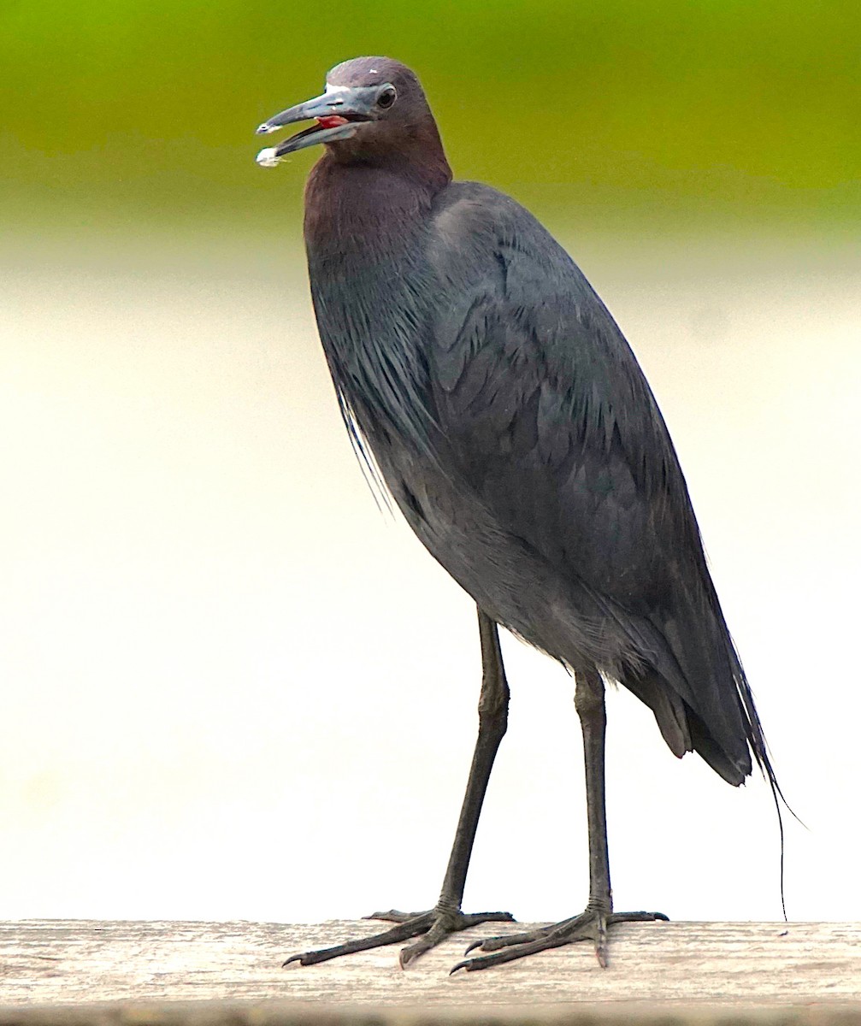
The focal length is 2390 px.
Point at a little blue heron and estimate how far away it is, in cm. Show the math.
Pixel: (510, 463)
Endpoints: (368, 57), (657, 913)
Span in pixels = √((657 - 368)² + (913 - 57)²) = 903 px
Physical span ≈ 40.0 cm
Depth = focal length × physical span / span in pixels = 2390 × 40.0 / 903 = 105.9 cm
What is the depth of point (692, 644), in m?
1.107
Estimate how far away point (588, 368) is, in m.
1.064
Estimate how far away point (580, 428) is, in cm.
106.8
